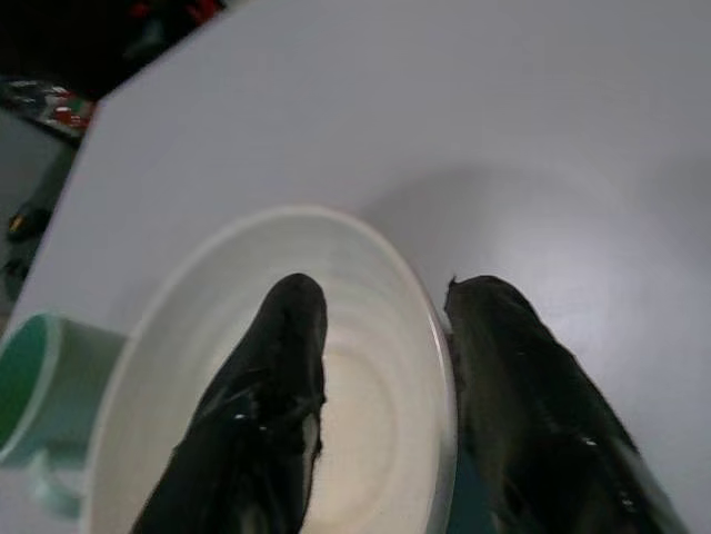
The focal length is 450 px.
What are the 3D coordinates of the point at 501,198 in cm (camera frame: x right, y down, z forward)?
(6.4, -2.7, 19.5)

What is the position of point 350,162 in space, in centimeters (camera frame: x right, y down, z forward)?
(-0.2, -5.8, 26.5)

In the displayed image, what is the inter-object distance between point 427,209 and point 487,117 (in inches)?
2.10

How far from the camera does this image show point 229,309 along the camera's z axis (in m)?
0.201

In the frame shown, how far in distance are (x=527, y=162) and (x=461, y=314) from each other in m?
0.131

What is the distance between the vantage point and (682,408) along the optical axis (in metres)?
0.132

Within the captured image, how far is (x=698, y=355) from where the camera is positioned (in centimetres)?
13.5

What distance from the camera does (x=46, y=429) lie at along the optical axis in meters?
0.206

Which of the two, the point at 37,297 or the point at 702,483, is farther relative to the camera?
the point at 37,297

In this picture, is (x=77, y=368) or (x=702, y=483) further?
(x=77, y=368)

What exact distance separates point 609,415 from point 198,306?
0.174 meters

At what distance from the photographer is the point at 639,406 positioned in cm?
13.9

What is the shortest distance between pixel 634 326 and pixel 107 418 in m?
0.209

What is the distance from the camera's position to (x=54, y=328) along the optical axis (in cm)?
22.6

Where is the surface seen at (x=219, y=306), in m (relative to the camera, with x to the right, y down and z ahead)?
(-0.060, 0.020, 0.201)

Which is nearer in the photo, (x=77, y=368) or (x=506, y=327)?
(x=506, y=327)

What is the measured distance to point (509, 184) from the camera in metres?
0.196

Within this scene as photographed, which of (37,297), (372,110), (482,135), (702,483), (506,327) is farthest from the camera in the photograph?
(37,297)

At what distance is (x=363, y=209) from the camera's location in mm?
245

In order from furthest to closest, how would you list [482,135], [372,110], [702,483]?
[372,110] → [482,135] → [702,483]

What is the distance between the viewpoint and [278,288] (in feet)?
0.311

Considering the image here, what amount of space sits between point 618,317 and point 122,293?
1.148 ft

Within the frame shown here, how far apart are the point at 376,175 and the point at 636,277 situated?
13.8cm
